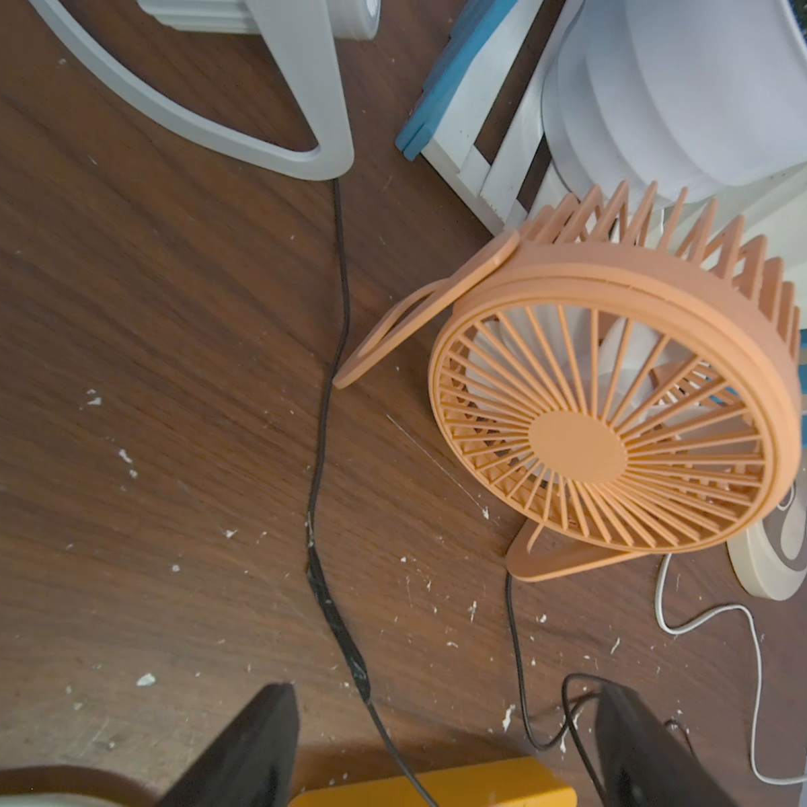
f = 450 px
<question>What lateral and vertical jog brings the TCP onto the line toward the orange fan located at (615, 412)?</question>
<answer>6.0 cm right / 2.0 cm up</answer>
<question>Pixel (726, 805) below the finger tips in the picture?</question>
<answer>yes</answer>
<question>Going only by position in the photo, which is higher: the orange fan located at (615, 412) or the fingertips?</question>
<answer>the orange fan located at (615, 412)</answer>
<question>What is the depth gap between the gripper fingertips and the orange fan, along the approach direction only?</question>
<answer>~7.9 cm</answer>
